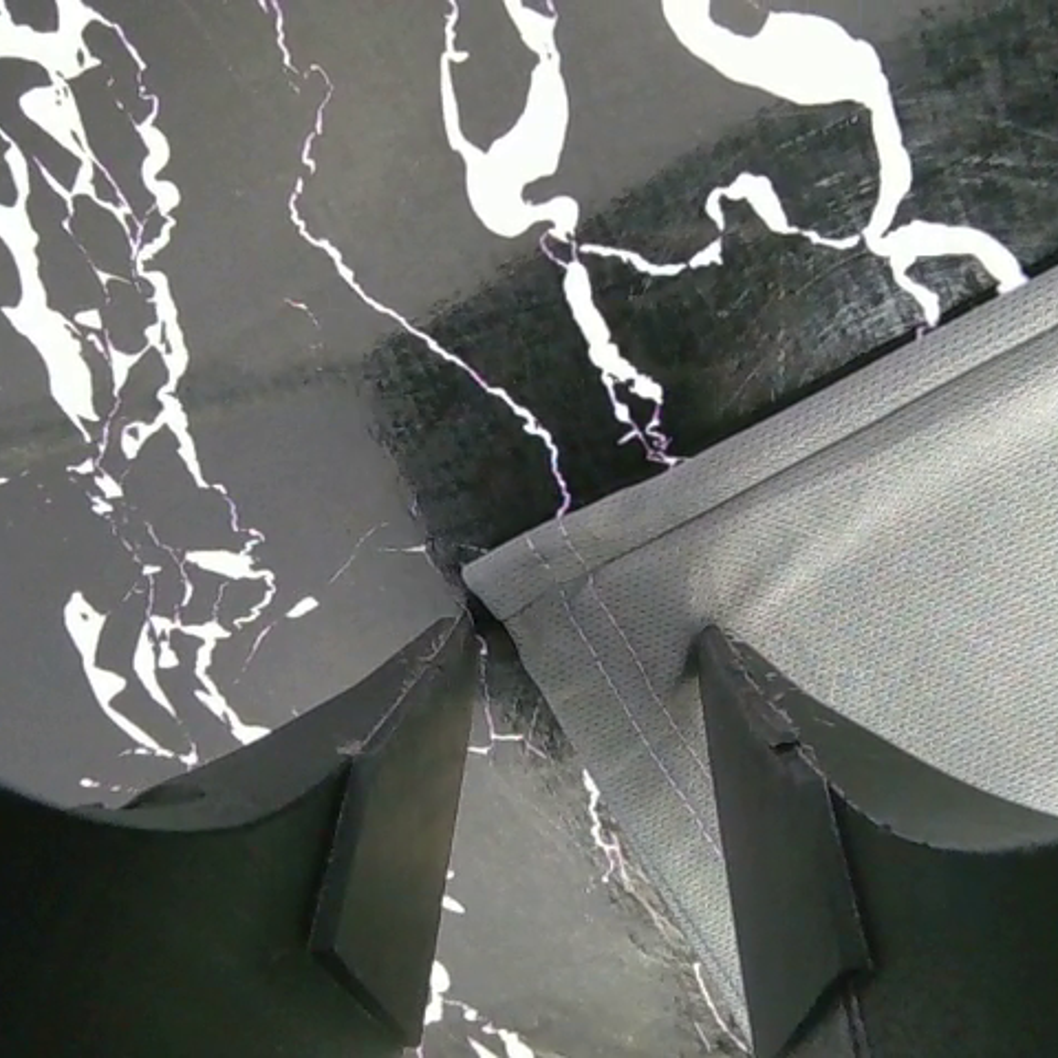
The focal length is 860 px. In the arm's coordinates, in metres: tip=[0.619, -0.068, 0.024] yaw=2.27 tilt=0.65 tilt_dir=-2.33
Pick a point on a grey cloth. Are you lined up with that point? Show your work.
Grey cloth: at (1012, 545)
Going straight down, the gripper lands at: (588, 636)
Error right in the image ≈ 0.071 m
Error up in the image ≈ 0.020 m
Image right, in the arm's axes = (cos(yaw), sin(yaw)) = (cos(2.27), sin(2.27)) = (-0.644, 0.765)
Image up, in the arm's axes = (-sin(yaw), cos(yaw)) = (-0.765, -0.644)
Move = error right * image right + error up * image up = 0.071 * (-0.644, 0.765) + 0.020 * (-0.765, -0.644) = (-0.061, 0.041) m
Target = tip + move = (0.619, -0.068) + (-0.061, 0.041) = (0.558, -0.027) m
Distance to move = sqrt((-0.061)^2 + 0.041^2) = 0.073 m
Lined up (within 0.02 m)? 0.073 >= 0.02, so no
